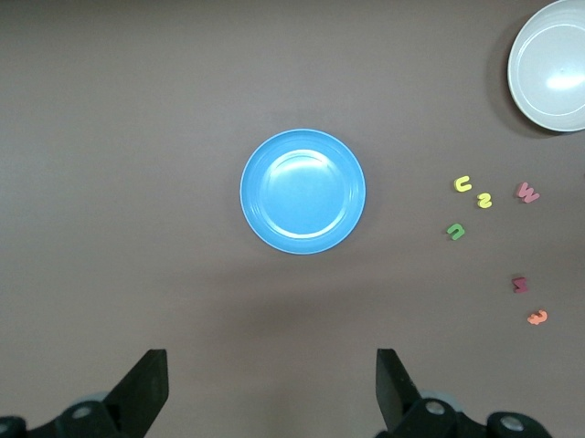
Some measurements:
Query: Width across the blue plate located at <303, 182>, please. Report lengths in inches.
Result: 8in
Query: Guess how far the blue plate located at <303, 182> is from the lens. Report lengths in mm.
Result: 575mm
